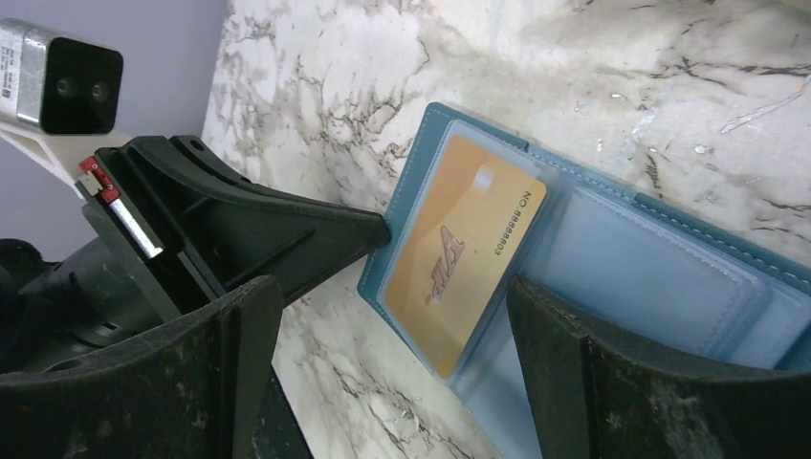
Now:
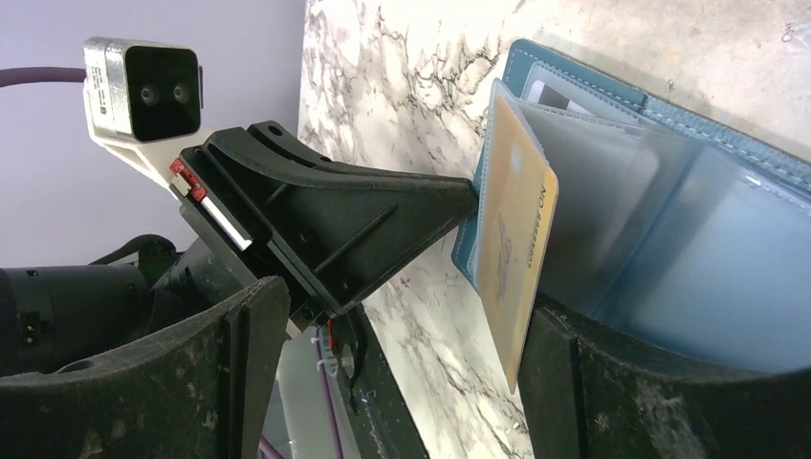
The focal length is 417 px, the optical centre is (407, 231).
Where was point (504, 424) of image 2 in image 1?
[393, 415]
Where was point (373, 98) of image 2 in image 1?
[285, 133]
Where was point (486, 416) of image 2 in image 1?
[377, 412]
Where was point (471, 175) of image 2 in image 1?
[374, 199]
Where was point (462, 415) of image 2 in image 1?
[354, 418]
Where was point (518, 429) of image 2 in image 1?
[405, 417]
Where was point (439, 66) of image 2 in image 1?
[351, 109]
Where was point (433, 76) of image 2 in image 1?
[345, 117]
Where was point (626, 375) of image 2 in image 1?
on the gripper
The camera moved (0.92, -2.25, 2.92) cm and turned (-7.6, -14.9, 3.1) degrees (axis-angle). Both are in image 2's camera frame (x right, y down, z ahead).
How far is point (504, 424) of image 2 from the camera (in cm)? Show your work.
Match in image 1: (393, 415)
Lens distortion: small
With the camera's turn undone = (393, 415) rotated by (7.6, 14.9, -3.1) degrees = (510, 354)
Parallax in y = 354 - 424 = -70 px
Pixels from centre = 354 - 231 = 123 px
Depth = (focal length * move down - pixels from centre * move ahead) / parallax = (417 * (-2.25) - 123 * 2.92) / (-70) = (-938.25 - 359.16) / (-70) = -1297.41 / (-70) = 18.5 cm
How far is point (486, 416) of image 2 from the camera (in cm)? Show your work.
Match in image 1: (377, 412)
Lens distortion: small
With the camera's turn undone = (377, 412) rotated by (7.6, 14.9, -3.1) degrees = (494, 350)
Parallax in y = 350 - 416 = -66 px
Pixels from centre = 350 - 231 = 119 px
Depth = (focal length * move down - pixels from centre * move ahead) / parallax = (417 * (-2.25) - 119 * 2.92) / (-66) = (-938.25 - 347.48) / (-66) = -1285.73 / (-66) = 19.5 cm
